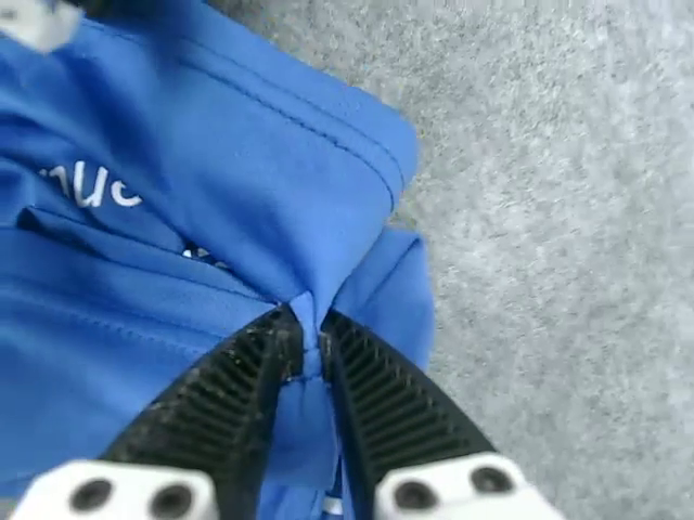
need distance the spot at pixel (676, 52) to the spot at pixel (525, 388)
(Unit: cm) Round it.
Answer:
13 centimeters or so.
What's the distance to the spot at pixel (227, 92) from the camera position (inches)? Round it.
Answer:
Maybe 5 inches.
